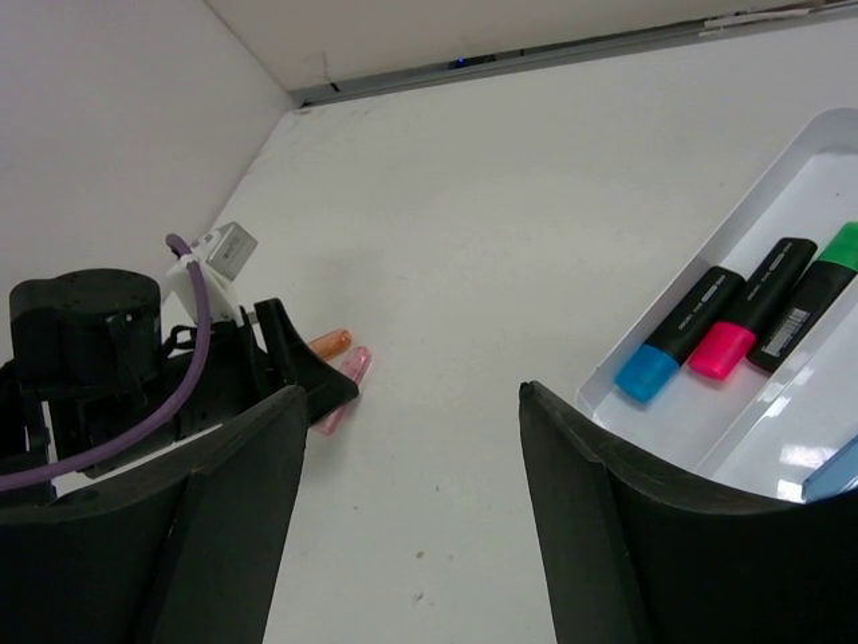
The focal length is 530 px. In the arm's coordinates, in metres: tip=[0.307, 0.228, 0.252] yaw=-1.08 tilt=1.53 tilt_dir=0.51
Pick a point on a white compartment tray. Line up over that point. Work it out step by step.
White compartment tray: at (755, 432)
Where the gripper would land: (614, 562)
Offset right in the image ≈ 0.094 m
Offset up in the image ≈ 0.057 m
Image right, in the arm's axes = (cos(yaw), sin(yaw)) = (cos(-1.08), sin(-1.08)) = (0.471, -0.882)
Image up, in the arm's axes = (-sin(yaw), cos(yaw)) = (0.882, 0.471)
Move = offset right × image right + offset up × image up = 0.094 × (0.471, -0.882) + 0.057 × (0.882, 0.471) = (0.095, -0.056) m
New position = tip + move = (0.307, 0.228) + (0.095, -0.056) = (0.402, 0.172) m
Distance to move = √(0.095² + (-0.056)²) = 0.110 m
Lined up already (within 0.02 m)? 0.110 ≥ 0.02, so no
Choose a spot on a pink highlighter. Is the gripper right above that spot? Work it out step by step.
Pink highlighter: at (355, 365)
Where the gripper would land: (614, 562)
Offset right in the image ≈ -0.189 m
Offset up in the image ≈ 0.189 m
Image right, in the arm's axes = (cos(yaw), sin(yaw)) = (cos(-1.08), sin(-1.08)) = (0.471, -0.882)
Image up, in the arm's axes = (-sin(yaw), cos(yaw)) = (0.882, 0.471)
Move = offset right × image right + offset up × image up = -0.189 × (0.471, -0.882) + 0.189 × (0.882, 0.471) = (0.078, 0.256) m
New position = tip + move = (0.307, 0.228) + (0.078, 0.256) = (0.385, 0.484) m
Distance to move = √(0.078² + 0.256²) = 0.268 m
Lined up (within 0.02 m)? 0.268 ≥ 0.02, so no
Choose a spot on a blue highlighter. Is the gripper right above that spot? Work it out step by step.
Blue highlighter: at (687, 325)
Where the gripper would land: (614, 562)
Offset right in the image ≈ 0.079 m
Offset up in the image ≈ 0.128 m
Image right, in the arm's axes = (cos(yaw), sin(yaw)) = (cos(-1.08), sin(-1.08)) = (0.471, -0.882)
Image up, in the arm's axes = (-sin(yaw), cos(yaw)) = (0.882, 0.471)
Move = offset right × image right + offset up × image up = 0.079 × (0.471, -0.882) + 0.128 × (0.882, 0.471) = (0.150, -0.009) m
New position = tip + move = (0.307, 0.228) + (0.150, -0.009) = (0.457, 0.219) m
Distance to move = √(0.150² + (-0.009)²) = 0.150 m
Lined up (within 0.02 m)? 0.150 ≥ 0.02, so no
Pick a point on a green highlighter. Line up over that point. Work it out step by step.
Green highlighter: at (833, 271)
Where the gripper would land: (614, 562)
Offset right in the image ≈ 0.162 m
Offset up in the image ≈ 0.133 m
Image right, in the arm's axes = (cos(yaw), sin(yaw)) = (cos(-1.08), sin(-1.08)) = (0.471, -0.882)
Image up, in the arm's axes = (-sin(yaw), cos(yaw)) = (0.882, 0.471)
Move = offset right × image right + offset up × image up = 0.162 × (0.471, -0.882) + 0.133 × (0.882, 0.471) = (0.194, -0.080) m
New position = tip + move = (0.307, 0.228) + (0.194, -0.080) = (0.501, 0.148) m
Distance to move = √(0.194² + (-0.080)²) = 0.210 m
Lined up already (within 0.02 m)? 0.210 ≥ 0.02, so no
